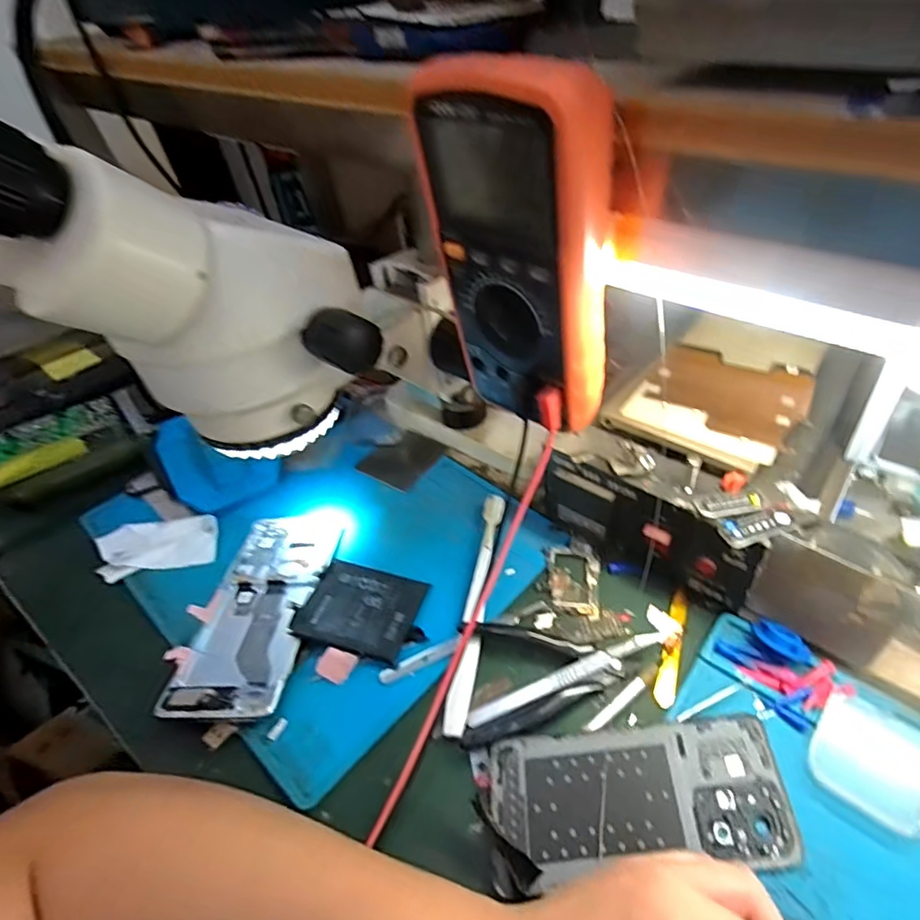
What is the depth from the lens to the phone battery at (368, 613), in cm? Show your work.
Edge pixels: (307, 598), (414, 628)
Actual size parallel to the image plane ≈ 7.9 cm
Size in the image = √((414 - 307)² + (628 - 598)²) = 111 px
Focal length ≈ 540 px
Depth = focal length × actual size / size in the image = 540 × 7.9 / 111 = 38.4 cm
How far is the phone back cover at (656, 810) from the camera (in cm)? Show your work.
Edge pixels: (486, 822), (785, 788)
Actual size parallel to the image plane ≈ 16.4 cm
Size in the image = √((785 - 486)² + (822 - 788)²) = 301 px
Depth = focal length × actual size / size in the image = 540 × 16.4 / 301 = 29.4 cm
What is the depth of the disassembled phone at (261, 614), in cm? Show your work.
Edge pixels: (342, 513), (156, 717)
Actual size parallel to the image plane ≈ 20.1 cm
Size in the image = √((342 - 156)² + (717 - 513)²) = 276 px
Depth = focal length × actual size / size in the image = 540 × 20.1 / 276 = 39.3 cm
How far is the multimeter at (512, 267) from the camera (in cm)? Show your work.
Edge pixels: (524, 55), (524, 420)
Actual size parallel to the image plane ≈ 18.6 cm
Size in the image = 420 - 55 = 365 px
Depth = focal length × actual size / size in the image = 540 × 18.6 / 365 = 27.5 cm
